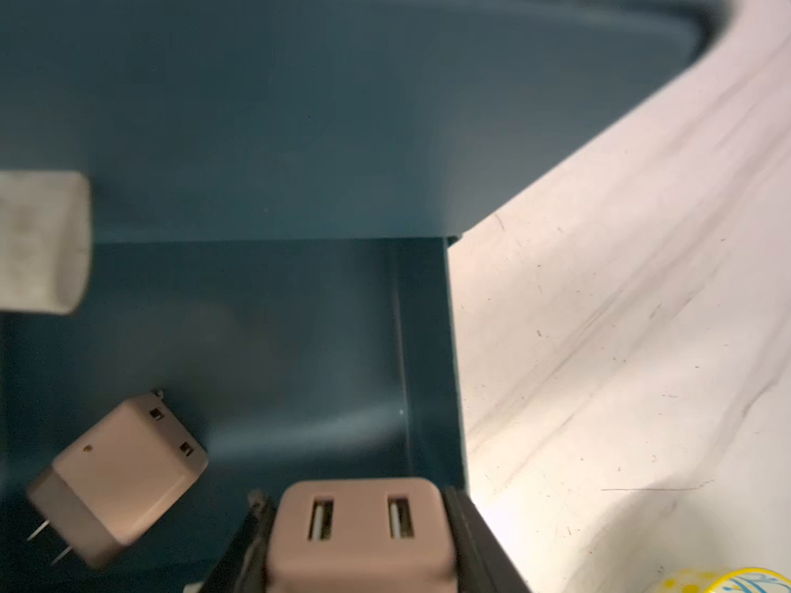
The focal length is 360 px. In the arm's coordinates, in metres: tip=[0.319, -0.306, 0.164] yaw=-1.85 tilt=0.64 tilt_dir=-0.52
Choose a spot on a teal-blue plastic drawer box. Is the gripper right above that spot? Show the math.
Teal-blue plastic drawer box: pixel (291, 129)
Spot straight below the gripper: (351, 506)
Gap right in the picture: about -0.017 m
Gap up in the picture: about 0.066 m
Picture right, in the arm's axes = (cos(yaw), sin(yaw)) = (cos(-1.85), sin(-1.85)) = (-0.276, -0.961)
Picture up, in the arm's axes = (-sin(yaw), cos(yaw)) = (0.961, -0.276)
Move = gap right * picture right + gap up * picture up = -0.017 * (-0.276, -0.961) + 0.066 * (0.961, -0.276) = (0.068, -0.002) m
Goal = tip + move = (0.319, -0.306) + (0.068, -0.002) = (0.387, -0.308) m
Length of the move = sqrt(0.068^2 + (-0.002)^2) = 0.068 m
Lined up (within 0.02 m)? 0.068 >= 0.02, so no
